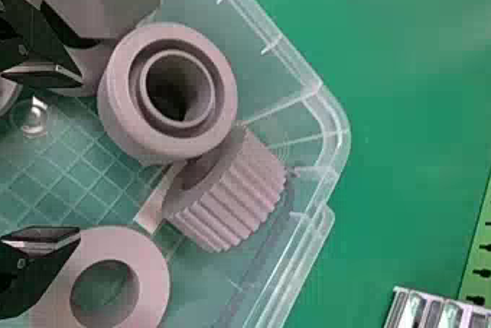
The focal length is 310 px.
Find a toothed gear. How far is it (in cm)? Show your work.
Position in the image: (218, 208)
Edges: (185, 233), (268, 151)
Apparent size = √((268 - 185)² + (233 - 151)²) = 117 px
Real size ≈ 9.6 cm
Distance from the camera = focal length · real size / apparent size = 310 · 9.6 / 117 = 25.4 cm
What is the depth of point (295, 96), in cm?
25.1
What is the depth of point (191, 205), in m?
0.234
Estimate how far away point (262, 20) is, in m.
0.222
